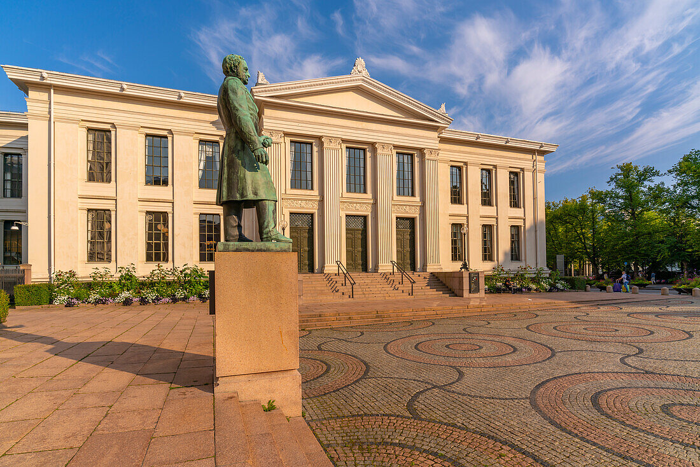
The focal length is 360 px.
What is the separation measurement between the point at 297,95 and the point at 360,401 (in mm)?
19060

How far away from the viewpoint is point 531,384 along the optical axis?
18.5 ft

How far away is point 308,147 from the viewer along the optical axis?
21516 millimetres

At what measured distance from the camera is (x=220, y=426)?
125 inches

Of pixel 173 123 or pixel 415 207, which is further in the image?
pixel 415 207

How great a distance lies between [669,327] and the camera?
1065 cm

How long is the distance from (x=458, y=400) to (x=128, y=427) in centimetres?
396

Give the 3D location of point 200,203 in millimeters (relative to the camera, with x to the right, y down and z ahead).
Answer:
(-8288, -1643, 20000)

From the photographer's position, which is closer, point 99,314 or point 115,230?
point 99,314

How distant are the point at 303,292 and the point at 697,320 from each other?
14.8 m

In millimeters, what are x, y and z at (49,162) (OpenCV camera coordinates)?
(-14508, -3423, 17375)

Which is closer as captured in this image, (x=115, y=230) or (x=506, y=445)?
(x=506, y=445)

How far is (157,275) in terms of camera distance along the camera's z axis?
61.0ft

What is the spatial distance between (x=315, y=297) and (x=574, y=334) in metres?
10.7

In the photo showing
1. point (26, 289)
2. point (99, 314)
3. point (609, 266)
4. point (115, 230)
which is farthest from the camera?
point (609, 266)

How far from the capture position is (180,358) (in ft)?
19.9

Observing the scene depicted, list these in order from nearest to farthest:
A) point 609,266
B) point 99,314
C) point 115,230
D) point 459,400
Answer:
point 459,400
point 99,314
point 115,230
point 609,266

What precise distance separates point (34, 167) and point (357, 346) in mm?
18500

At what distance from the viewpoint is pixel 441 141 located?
2527 cm

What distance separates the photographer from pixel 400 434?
4004 millimetres

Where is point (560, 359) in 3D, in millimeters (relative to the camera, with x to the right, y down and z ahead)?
(4194, 2499, 7160)

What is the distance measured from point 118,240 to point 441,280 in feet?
57.8

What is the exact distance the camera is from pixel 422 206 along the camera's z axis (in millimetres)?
23438
